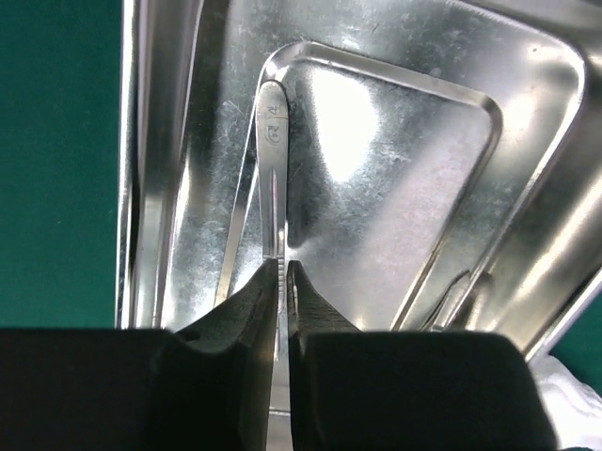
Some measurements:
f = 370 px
### How much distance lies between the surface at (33, 312) and the surface at (121, 260), point to point? Write numbers in words.
two inches

### How much distance lies between the surface at (134, 341) and the surface at (576, 79), point to point? Write numbers in words.
six inches

### How much distance lies between the surface at (569, 333) and the surface at (430, 246), point to point? Write numbers in words.
four inches

### Work out whether the surface at (430, 246) or the surface at (134, 341) is the more distant one.
the surface at (430, 246)

### Where along the depth axis is the surface at (121, 260), counting from the camera? Write numbers in words.
six inches

### Guess how far the surface at (71, 319) is from the lens. Write numbers in words.
seven inches

